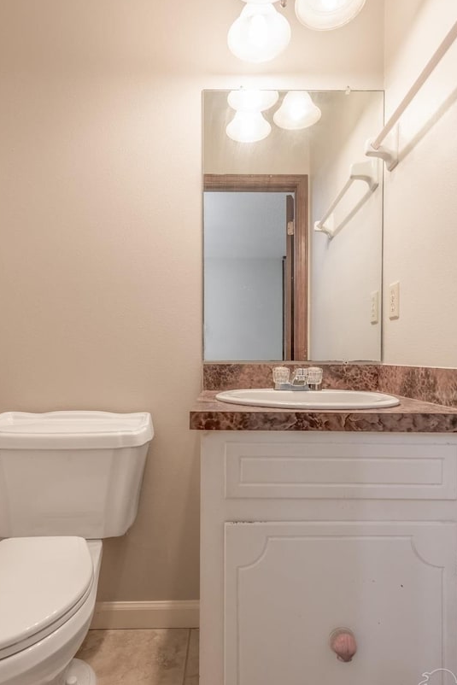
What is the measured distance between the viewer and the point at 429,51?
110 cm

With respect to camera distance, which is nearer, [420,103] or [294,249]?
[420,103]

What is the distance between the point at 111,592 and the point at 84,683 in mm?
280

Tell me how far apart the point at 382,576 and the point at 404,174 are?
1.07m

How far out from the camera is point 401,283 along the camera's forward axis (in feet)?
4.29

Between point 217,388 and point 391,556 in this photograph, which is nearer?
point 391,556

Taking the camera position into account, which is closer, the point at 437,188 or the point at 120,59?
the point at 437,188

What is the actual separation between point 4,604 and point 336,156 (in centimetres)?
153

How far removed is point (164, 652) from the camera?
4.53 feet

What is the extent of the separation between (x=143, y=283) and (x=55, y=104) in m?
0.68

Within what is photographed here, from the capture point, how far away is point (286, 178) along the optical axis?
4.79ft

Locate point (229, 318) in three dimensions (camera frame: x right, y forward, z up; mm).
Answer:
(4, 1469, 85)

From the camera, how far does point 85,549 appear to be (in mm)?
1097

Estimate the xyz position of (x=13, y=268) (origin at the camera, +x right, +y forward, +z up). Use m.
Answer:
(-0.72, 1.47, 0.25)

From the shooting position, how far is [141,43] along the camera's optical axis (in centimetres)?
144

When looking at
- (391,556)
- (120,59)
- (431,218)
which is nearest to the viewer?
(391,556)

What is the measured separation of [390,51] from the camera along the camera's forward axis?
1386 millimetres

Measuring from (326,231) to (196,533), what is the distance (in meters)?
1.12

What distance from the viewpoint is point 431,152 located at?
1090 mm

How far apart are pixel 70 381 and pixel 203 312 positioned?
19.8 inches

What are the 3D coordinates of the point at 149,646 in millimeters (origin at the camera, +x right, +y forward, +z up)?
(-239, 1403, -930)

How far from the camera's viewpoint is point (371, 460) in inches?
36.0

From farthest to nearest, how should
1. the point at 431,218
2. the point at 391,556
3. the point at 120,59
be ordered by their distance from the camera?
the point at 120,59, the point at 431,218, the point at 391,556
